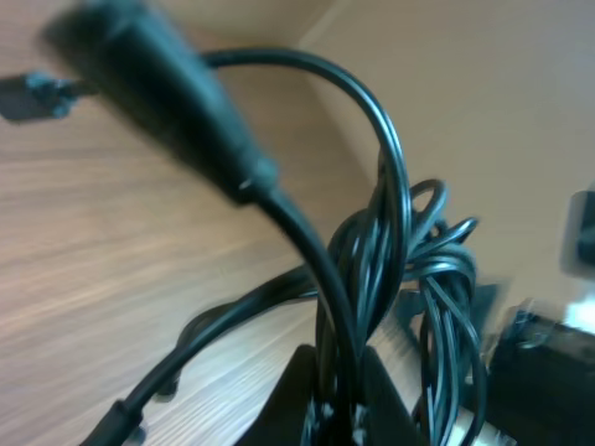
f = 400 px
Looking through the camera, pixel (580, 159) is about sixty-four centimetres away.
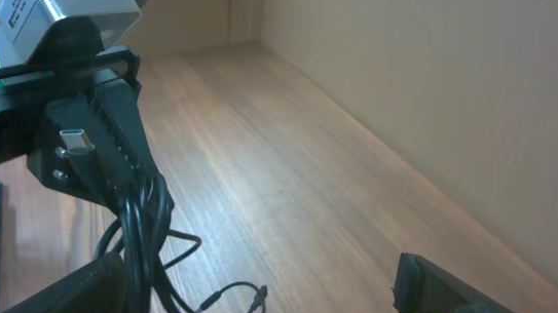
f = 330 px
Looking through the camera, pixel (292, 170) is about sixty-eight centimetres away.
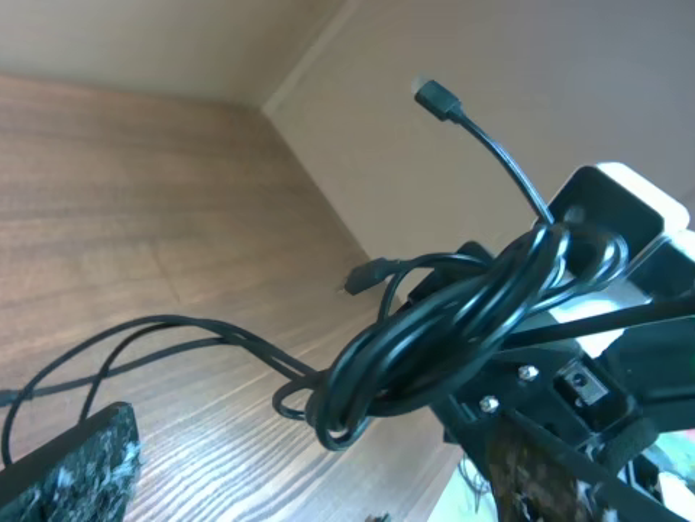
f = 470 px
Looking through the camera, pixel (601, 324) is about eighteen centimetres away.
